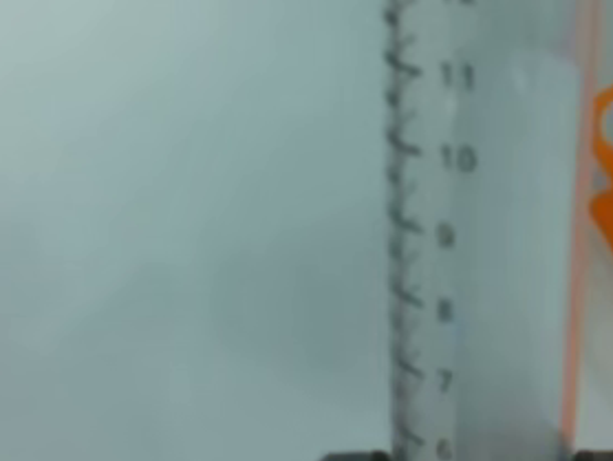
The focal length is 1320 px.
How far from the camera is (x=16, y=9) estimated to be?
459 millimetres

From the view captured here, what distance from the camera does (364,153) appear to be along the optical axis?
0.400 meters

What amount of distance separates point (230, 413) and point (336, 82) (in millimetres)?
109

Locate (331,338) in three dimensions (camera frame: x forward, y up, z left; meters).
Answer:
(0.376, -0.031, -0.007)

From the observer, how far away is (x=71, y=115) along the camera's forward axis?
0.434 meters

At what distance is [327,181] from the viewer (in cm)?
39.8

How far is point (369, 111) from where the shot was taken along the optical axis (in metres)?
0.406

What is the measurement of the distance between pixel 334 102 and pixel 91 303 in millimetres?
94

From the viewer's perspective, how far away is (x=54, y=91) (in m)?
0.440

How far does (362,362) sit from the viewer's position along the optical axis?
37.0 centimetres

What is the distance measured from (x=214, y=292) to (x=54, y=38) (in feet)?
0.376

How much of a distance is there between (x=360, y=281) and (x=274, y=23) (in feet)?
0.321

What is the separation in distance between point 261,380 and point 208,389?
0.051 feet

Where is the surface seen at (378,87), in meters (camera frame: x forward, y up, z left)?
(0.409, 0.044, -0.022)

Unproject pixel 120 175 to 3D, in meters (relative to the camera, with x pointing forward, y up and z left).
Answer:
(0.419, 0.017, 0.057)

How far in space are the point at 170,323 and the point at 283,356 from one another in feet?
0.120

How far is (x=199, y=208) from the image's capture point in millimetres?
406

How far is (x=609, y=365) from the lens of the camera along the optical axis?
35.2cm
